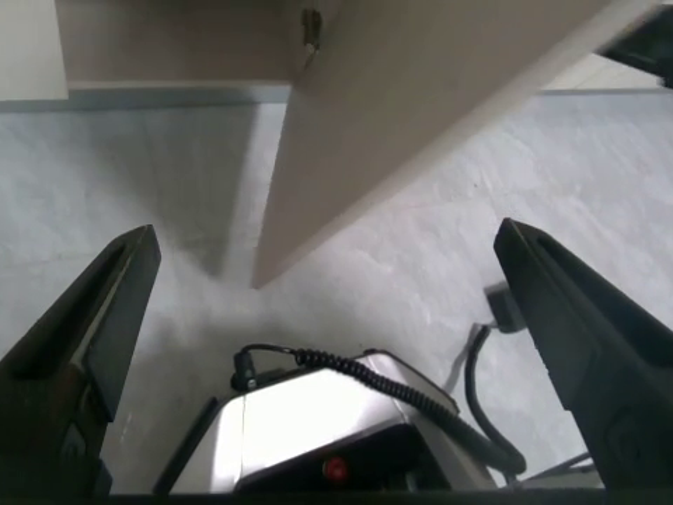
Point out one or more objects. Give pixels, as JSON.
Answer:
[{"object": "open door", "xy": [411, 140]}]

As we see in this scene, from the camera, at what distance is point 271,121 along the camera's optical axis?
36.12 inches

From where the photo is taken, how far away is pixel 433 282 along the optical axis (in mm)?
1025

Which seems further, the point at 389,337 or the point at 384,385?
the point at 389,337

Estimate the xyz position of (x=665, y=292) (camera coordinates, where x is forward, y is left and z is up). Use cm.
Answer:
(141.2, -95.7, -11.7)

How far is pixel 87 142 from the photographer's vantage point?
74.4cm

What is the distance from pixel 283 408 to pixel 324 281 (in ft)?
1.26

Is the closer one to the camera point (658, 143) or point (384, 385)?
point (384, 385)

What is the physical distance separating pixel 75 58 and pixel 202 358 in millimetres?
516

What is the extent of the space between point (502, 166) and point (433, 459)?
2.658 feet

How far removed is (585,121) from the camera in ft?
4.51

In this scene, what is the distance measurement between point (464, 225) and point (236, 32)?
2.122 feet

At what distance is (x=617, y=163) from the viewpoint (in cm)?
140.9

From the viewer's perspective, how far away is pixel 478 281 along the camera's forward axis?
1081 mm

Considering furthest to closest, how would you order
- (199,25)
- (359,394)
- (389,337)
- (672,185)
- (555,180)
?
(672,185), (555,180), (389,337), (199,25), (359,394)

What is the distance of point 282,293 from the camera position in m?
0.85

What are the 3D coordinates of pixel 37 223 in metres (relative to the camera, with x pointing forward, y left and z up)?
(0.683, 0.475, 0.046)

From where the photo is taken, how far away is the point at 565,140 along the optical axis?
1324 millimetres
